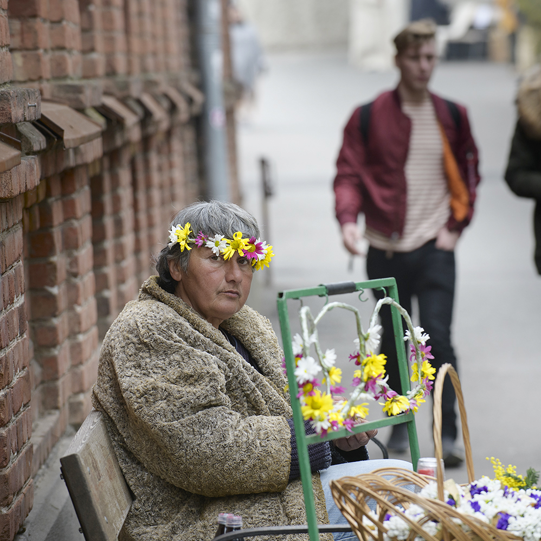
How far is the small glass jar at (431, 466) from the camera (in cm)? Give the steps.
Edge pixels: (416, 467), (444, 467)
Real size ≈ 6.8 cm
Apparent size = 444 − 416 = 28 px
Focal length ≈ 1970 px
Distance = focal length × real size / apparent size = 1970 × 6.8 / 28 = 478.4 cm
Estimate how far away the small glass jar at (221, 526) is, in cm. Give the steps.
Edge pixels: (220, 512), (217, 537)
Real size ≈ 5.8 cm
Apparent size = √((220 − 217)² + (537 − 512)²) = 25 px
Distance = focal length × real size / apparent size = 1970 × 5.8 / 25 = 457.0 cm
